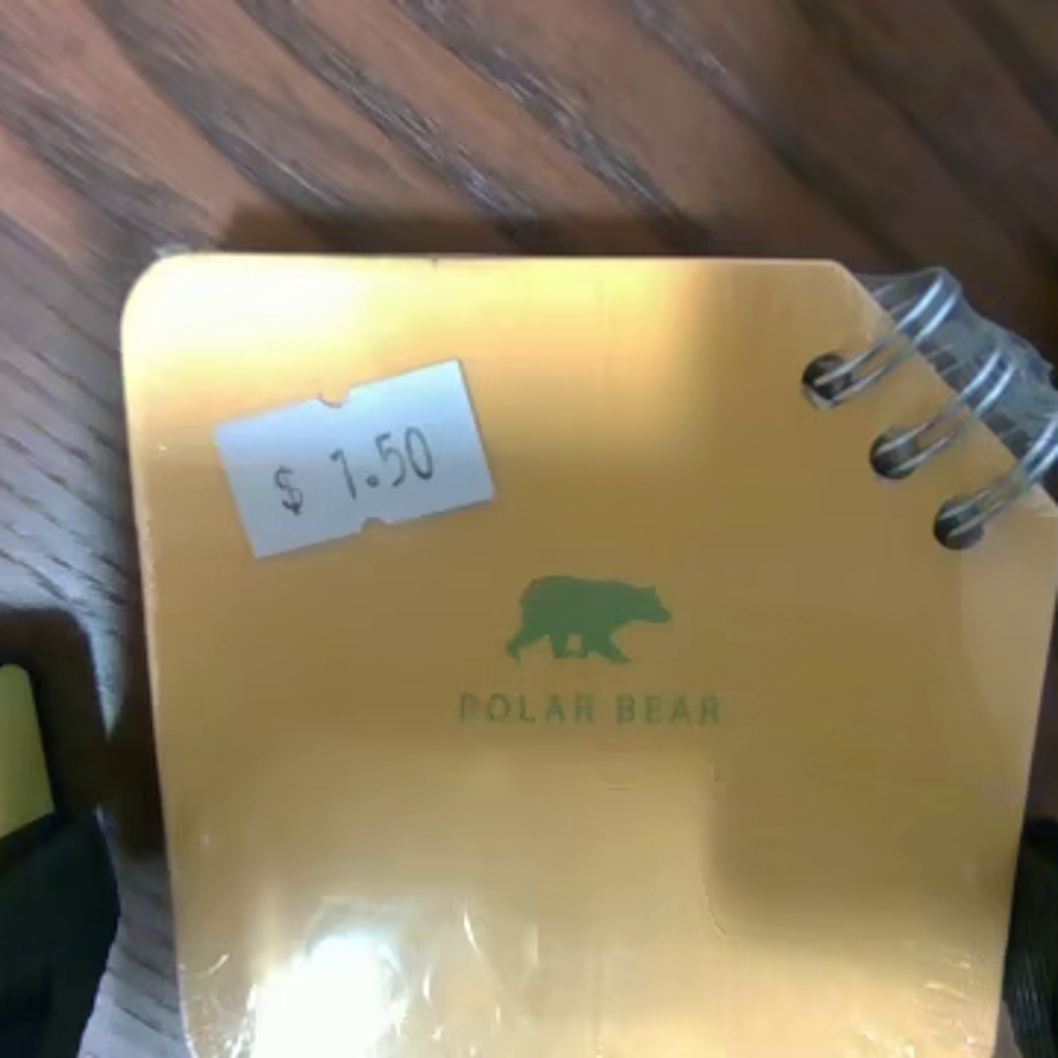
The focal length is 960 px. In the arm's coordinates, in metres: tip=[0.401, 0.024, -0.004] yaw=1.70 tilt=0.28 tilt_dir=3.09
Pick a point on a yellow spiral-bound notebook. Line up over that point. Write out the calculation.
Yellow spiral-bound notebook: at (601, 677)
Going straight down, the gripper lands at: (535, 867)
Error right in the picture ~ 0.006 m
Error up in the picture ~ 0.022 m
Picture right, in the arm's axes = (cos(yaw), sin(yaw)) = (cos(1.70), sin(1.70)) = (-0.129, 0.992)
Picture up, in the arm's axes = (-sin(yaw), cos(yaw)) = (-0.992, -0.129)
Move = error right * picture right + error up * picture up = 0.006 * (-0.129, 0.992) + 0.022 * (-0.992, -0.129) = (-0.023, 0.003) m
New position = tip + move = (0.401, 0.024) + (-0.023, 0.003) = (0.378, 0.027) m
Length of the move = sqrt((-0.023)**2 + 0.003**2) = 0.023 m
Lined up to begin with (within 0.02 m)? 0.023 >= 0.02, so no
